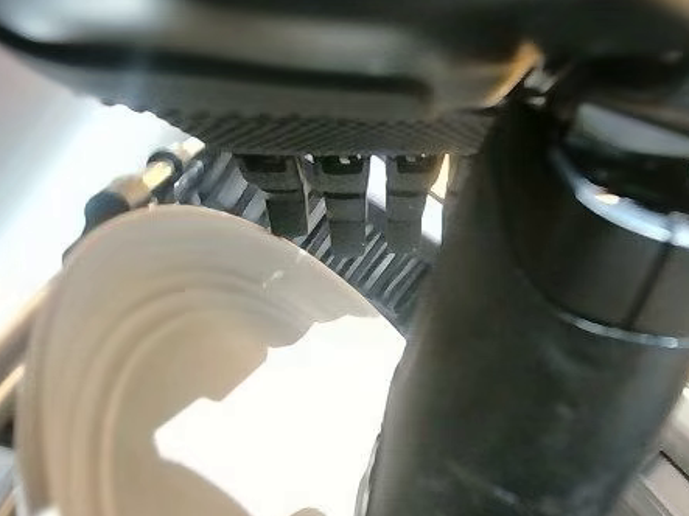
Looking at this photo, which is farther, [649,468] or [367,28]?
[649,468]

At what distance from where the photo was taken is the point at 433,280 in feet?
0.216

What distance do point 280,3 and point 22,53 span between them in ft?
0.108

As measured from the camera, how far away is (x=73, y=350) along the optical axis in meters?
0.121

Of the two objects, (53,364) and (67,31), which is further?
(53,364)

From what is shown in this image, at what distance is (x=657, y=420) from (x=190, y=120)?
3.01 inches

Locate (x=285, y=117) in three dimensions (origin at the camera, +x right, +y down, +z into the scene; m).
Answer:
(-0.008, -0.020, 0.071)

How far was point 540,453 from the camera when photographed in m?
0.059

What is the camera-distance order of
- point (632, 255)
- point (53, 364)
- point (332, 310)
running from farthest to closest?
point (332, 310)
point (53, 364)
point (632, 255)

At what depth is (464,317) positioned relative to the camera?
6.1 cm

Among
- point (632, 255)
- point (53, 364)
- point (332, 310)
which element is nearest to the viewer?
point (632, 255)

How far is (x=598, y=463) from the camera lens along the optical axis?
59 mm

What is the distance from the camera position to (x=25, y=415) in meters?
0.101

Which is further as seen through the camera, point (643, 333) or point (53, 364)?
point (53, 364)

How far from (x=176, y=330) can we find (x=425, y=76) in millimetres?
112

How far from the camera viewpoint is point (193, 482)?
0.442 ft

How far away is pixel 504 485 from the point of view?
63 millimetres

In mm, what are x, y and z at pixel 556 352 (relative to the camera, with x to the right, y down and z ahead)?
(25, 11, 53)

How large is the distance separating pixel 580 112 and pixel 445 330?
0.032m

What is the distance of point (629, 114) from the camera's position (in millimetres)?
51

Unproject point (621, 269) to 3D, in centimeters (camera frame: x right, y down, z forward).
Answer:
(3.0, 0.1, 4.8)

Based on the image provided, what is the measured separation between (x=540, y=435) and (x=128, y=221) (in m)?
0.107
